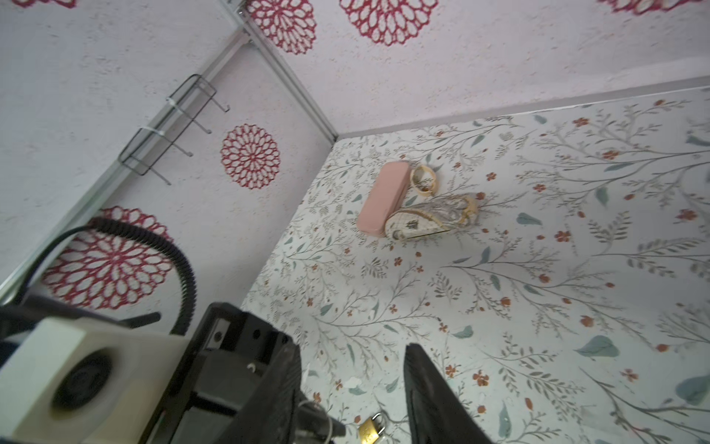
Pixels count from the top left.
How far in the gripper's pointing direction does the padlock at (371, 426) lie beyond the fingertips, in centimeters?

About 11 centimeters, forward only.

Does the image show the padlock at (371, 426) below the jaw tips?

Yes.

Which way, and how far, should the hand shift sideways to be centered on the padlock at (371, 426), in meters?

0.03 meters to the right.

